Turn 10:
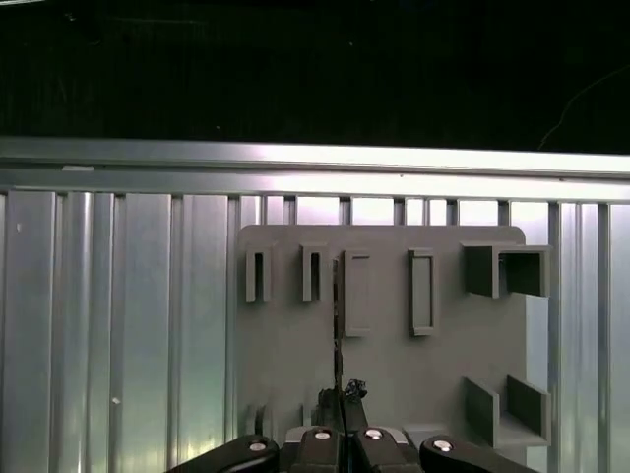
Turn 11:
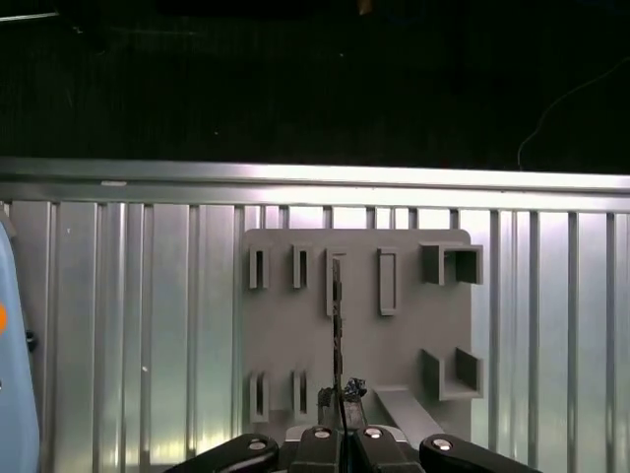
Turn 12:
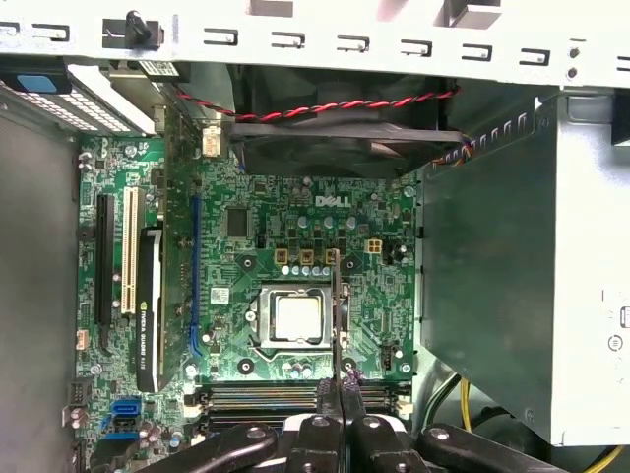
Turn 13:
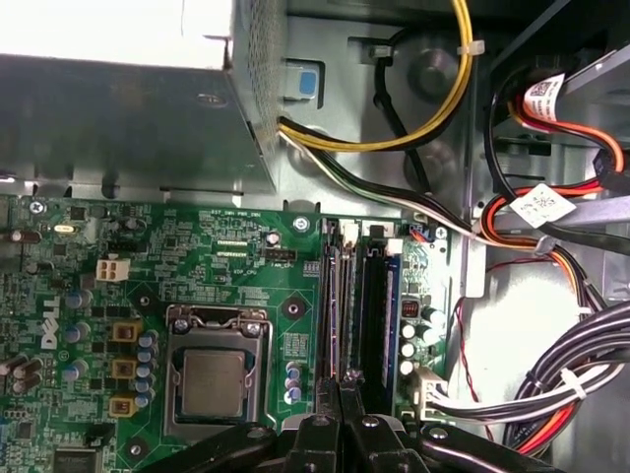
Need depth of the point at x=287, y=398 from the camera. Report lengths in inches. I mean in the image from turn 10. 10.7
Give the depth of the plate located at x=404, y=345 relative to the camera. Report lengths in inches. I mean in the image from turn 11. 13.8
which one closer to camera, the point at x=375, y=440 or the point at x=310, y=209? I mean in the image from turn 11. point at x=375, y=440
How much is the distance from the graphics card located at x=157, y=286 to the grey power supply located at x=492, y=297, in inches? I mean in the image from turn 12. 7.0
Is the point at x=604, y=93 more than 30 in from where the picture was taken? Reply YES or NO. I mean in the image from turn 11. YES.
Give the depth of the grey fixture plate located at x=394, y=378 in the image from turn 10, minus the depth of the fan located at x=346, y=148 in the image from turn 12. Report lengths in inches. 3.9
